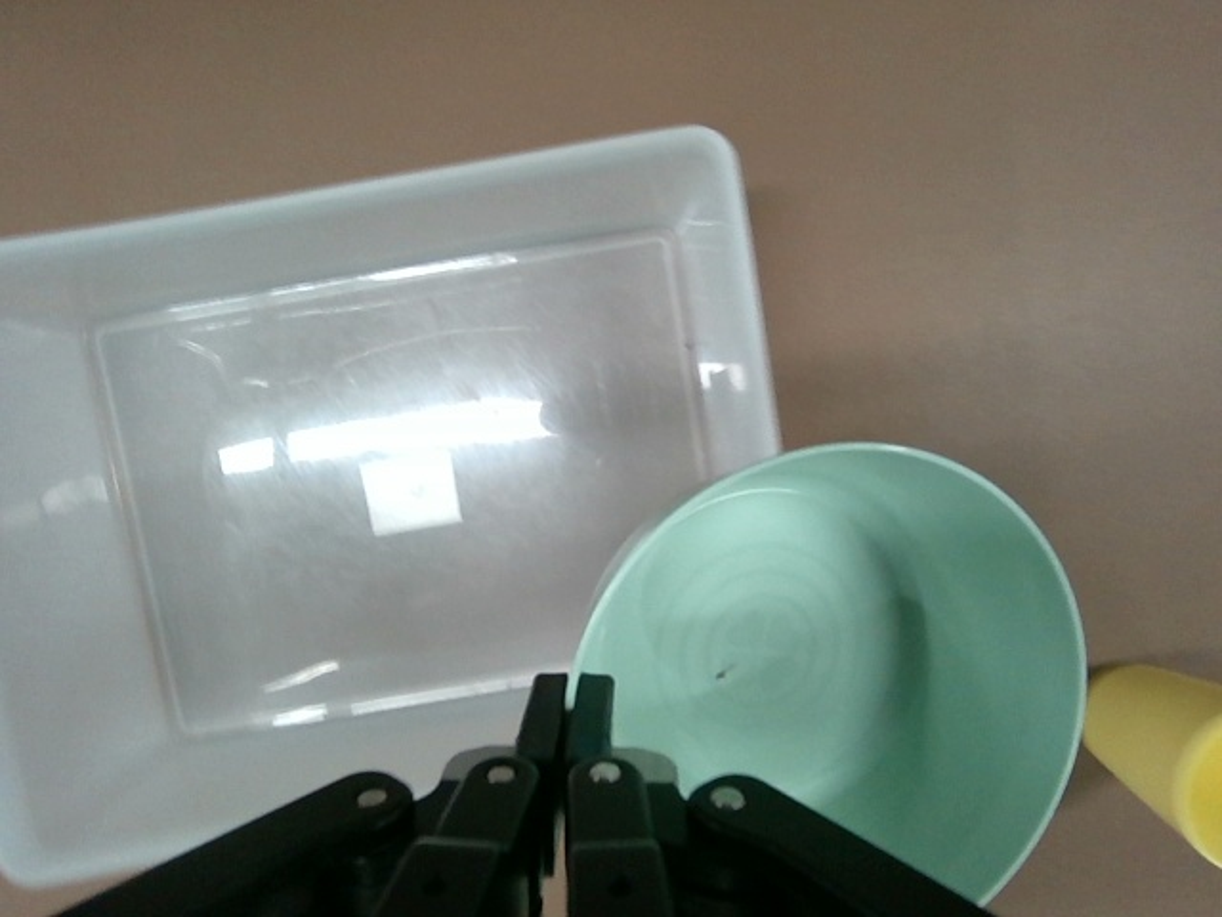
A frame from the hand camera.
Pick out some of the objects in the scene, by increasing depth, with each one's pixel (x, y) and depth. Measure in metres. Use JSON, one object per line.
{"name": "mint green bowl", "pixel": [881, 637], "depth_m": 0.211}
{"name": "yellow cup", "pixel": [1159, 730], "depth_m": 0.329}
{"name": "clear plastic bin", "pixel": [298, 493], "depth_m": 0.370}

